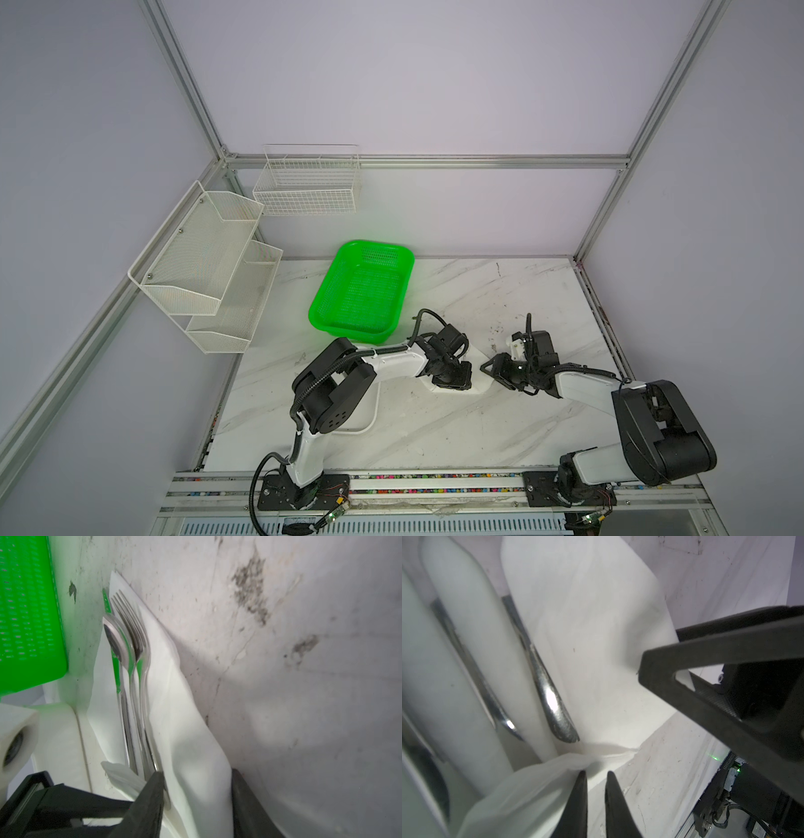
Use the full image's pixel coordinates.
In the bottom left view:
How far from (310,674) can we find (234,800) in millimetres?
63

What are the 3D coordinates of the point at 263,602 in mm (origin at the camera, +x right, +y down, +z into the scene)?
(27, -34, 73)

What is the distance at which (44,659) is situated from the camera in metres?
0.253

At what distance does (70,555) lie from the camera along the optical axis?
8.03 inches

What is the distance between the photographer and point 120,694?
16.8cm

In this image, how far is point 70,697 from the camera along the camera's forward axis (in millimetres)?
310

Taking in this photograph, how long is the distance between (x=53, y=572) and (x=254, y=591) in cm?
34.4

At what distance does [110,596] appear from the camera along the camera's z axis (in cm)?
14.9

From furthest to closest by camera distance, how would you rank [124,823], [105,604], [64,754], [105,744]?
[64,754]
[105,744]
[105,604]
[124,823]

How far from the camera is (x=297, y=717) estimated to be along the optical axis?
7.2 centimetres

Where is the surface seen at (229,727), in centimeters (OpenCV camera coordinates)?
(1.5, 2.0, 9.4)

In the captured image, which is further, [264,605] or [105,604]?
[105,604]

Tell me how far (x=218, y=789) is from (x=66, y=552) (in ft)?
1.013

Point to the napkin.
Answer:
(185,719)

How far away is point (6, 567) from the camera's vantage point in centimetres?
20.8

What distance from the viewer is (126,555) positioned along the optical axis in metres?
0.128

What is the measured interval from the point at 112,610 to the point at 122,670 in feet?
0.165

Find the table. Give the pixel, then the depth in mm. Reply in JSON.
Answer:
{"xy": [321, 693], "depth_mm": 66}

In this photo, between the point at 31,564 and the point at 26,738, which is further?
the point at 31,564
